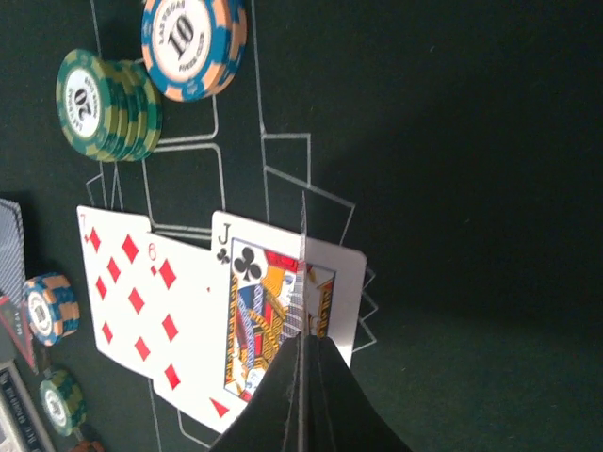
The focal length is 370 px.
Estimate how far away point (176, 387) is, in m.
0.176
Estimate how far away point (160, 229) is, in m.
0.160
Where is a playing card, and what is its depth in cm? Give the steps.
Pixel: (187, 330)
Edges: (167, 238), (204, 424)
Span in pixels = √((204 − 167)² + (424 − 238)²) = 190 px
True span ≈ 8.8 cm
Distance from the camera = focal length × true span / span in pixels = 370 × 8.8 / 190 = 17.1 cm
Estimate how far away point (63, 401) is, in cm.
23.2
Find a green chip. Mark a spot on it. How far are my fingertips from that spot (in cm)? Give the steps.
Where the fingertips would meet: pixel (308, 355), depth ≈ 9.6 cm
Green chip: pixel (87, 96), depth ≈ 14.2 cm
Ahead = object depth − fingertip depth = 14.2 − 9.6 = 4.6 cm
Right of the fingertips ≈ -8.5 cm
Down from the fingertips ≈ -8.4 cm
Distance = √(ahead² + right² + down²) = √(4.6² + (-8.5)² + (-8.4)²) = 12.8 cm
